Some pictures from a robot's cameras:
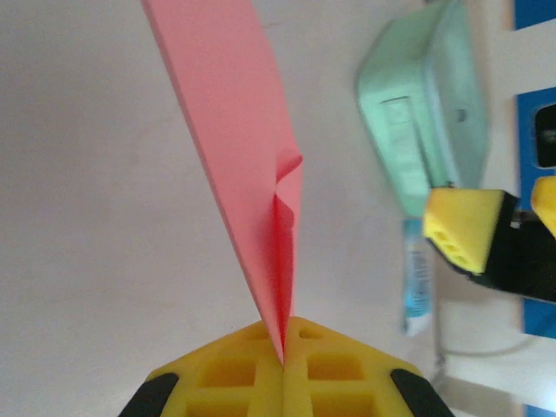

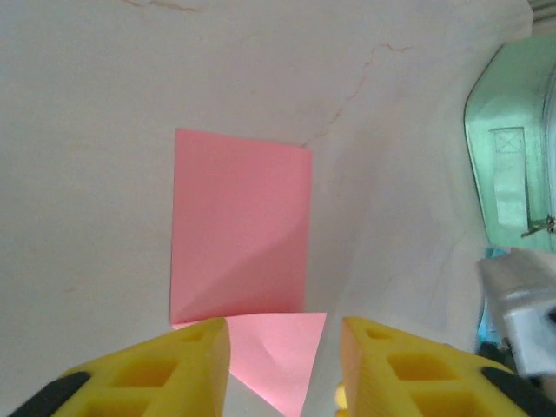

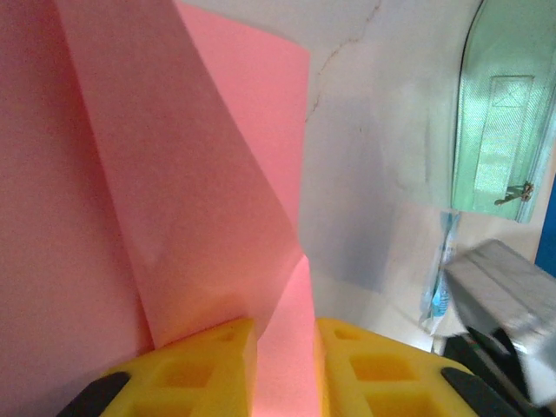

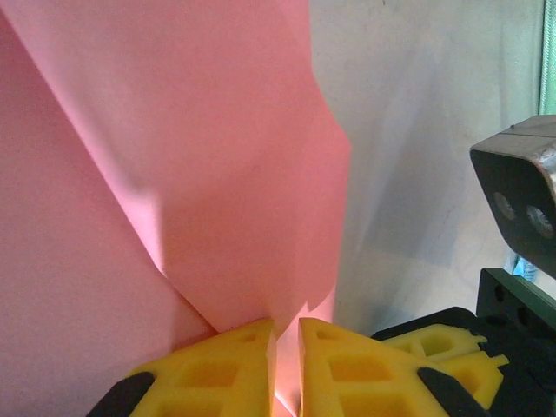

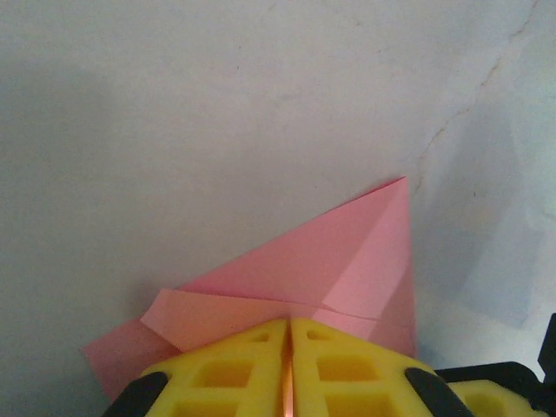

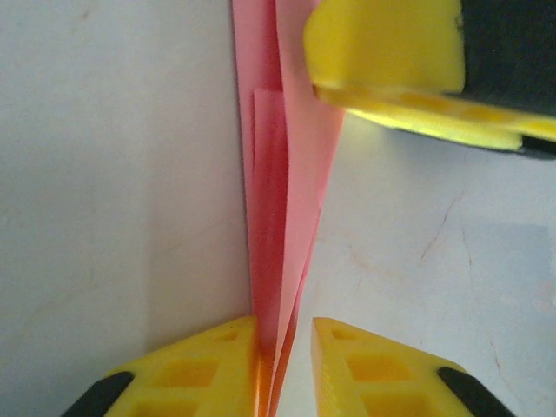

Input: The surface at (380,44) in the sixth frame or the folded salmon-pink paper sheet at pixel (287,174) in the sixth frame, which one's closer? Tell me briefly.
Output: Closer: the surface at (380,44) in the sixth frame
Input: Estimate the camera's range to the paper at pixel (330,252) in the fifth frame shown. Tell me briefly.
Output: Roughly 9.9 cm from the viewpoint.
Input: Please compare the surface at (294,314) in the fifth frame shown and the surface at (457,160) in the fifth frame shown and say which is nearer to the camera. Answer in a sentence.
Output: The surface at (294,314) in the fifth frame shown is closer to the camera.
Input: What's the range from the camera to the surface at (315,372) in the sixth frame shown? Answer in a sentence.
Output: The camera is 9.0 cm from the surface at (315,372) in the sixth frame shown.
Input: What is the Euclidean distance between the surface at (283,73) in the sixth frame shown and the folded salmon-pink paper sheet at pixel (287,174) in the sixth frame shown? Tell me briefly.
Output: About 2.6 cm, straight-line.
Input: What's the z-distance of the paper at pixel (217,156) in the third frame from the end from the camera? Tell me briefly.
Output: Depth: 7.5 cm.
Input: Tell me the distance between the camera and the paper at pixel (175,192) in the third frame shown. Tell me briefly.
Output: Estimated at 7.2 cm.
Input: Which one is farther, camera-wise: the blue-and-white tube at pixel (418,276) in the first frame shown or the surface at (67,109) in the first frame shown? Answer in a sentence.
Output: The blue-and-white tube at pixel (418,276) in the first frame shown is farther.
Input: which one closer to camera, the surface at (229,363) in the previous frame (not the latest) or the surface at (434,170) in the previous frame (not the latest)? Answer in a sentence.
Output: I'd say the surface at (229,363) in the previous frame (not the latest).
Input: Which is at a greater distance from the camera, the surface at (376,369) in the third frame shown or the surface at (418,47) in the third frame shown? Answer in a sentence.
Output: That's the surface at (418,47) in the third frame shown.
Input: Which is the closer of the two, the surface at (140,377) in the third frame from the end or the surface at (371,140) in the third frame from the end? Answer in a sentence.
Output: The surface at (140,377) in the third frame from the end is the nearer one.
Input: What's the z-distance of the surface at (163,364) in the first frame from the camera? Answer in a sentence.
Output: The surface at (163,364) in the first frame sits about 21.9 cm away.
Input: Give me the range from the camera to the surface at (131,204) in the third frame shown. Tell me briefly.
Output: Somewhere near 6.4 cm.
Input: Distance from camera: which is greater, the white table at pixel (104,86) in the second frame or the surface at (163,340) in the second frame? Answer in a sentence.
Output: That's the white table at pixel (104,86) in the second frame.
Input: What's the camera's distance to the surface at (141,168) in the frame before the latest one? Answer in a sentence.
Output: The surface at (141,168) in the frame before the latest one sits about 6.4 cm away.
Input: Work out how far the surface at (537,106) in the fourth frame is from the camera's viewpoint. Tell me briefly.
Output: Maybe 33.8 cm.
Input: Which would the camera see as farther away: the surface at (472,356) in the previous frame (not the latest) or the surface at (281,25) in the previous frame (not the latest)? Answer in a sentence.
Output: The surface at (472,356) in the previous frame (not the latest), it's more distant.
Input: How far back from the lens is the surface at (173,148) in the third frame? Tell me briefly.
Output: About 7.0 cm from the camera.
